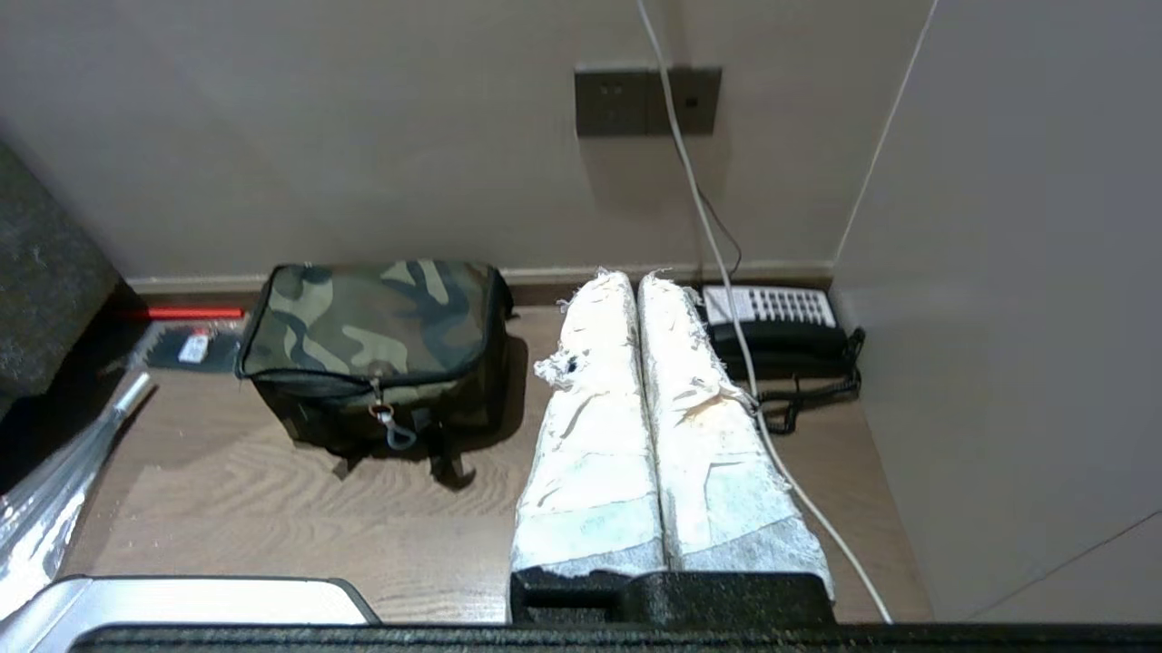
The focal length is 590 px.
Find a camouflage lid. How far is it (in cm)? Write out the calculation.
Pixel: (388, 320)
Edges: (255, 316), (490, 323)
Span in pixels = √((490 - 255)² + (323 - 316)²) = 235 px
True span ≈ 32.1 cm
Distance = focal length · true span / span in pixels = 590 · 32.1 / 235 = 80.6 cm
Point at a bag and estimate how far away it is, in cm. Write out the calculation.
Pixel: (373, 356)
Edges: (250, 321), (506, 384)
Span in pixels = √((506 - 250)² + (384 - 321)²) = 264 px
True span ≈ 35.0 cm
Distance = focal length · true span / span in pixels = 590 · 35.0 / 264 = 78.2 cm
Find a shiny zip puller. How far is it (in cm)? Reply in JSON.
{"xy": [401, 436], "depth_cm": 80.2}
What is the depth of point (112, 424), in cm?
86.7
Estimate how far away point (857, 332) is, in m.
0.847
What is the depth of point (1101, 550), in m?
0.449
